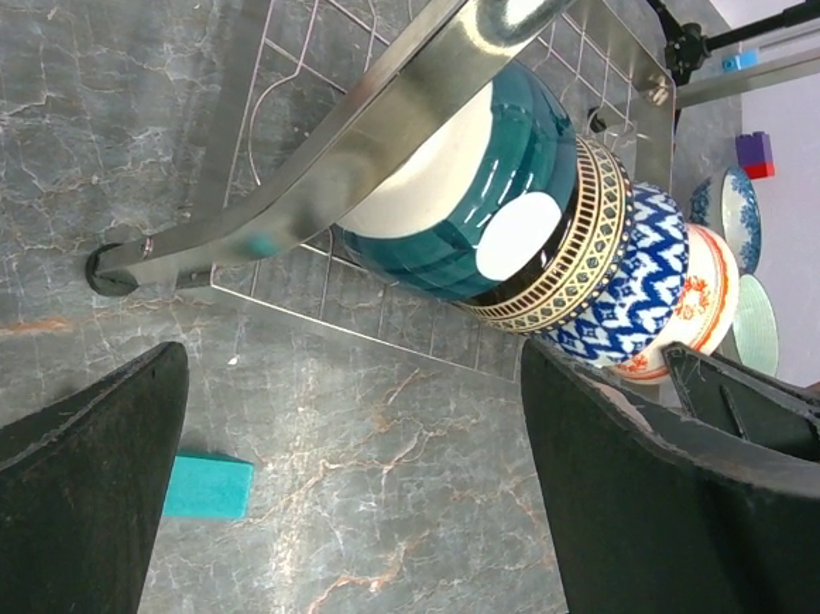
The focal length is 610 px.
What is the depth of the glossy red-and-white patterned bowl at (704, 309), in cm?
37.7
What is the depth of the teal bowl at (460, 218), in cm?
25.2
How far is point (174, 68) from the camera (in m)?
0.294
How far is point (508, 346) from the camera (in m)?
0.450
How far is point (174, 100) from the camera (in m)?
0.293
